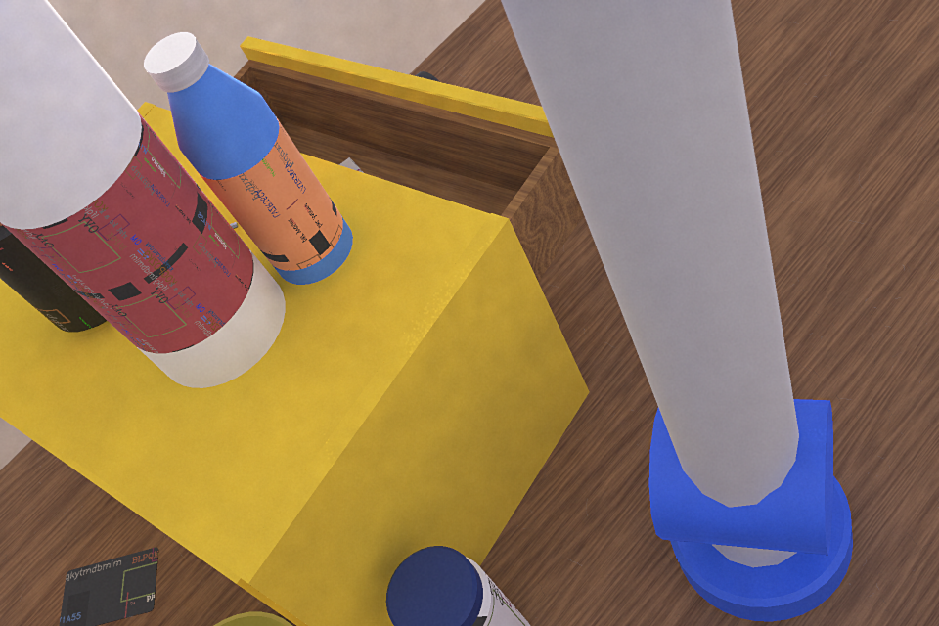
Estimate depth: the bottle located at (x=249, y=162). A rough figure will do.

About 54 cm.

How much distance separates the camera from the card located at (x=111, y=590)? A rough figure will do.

About 80 cm.

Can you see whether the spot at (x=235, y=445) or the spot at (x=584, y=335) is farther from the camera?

The spot at (x=584, y=335).

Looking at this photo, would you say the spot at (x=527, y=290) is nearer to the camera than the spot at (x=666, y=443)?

No.

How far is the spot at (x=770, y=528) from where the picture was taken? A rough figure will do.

About 54 cm.

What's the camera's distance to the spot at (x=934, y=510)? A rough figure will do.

About 63 cm.

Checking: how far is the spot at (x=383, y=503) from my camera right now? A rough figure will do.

About 59 cm.

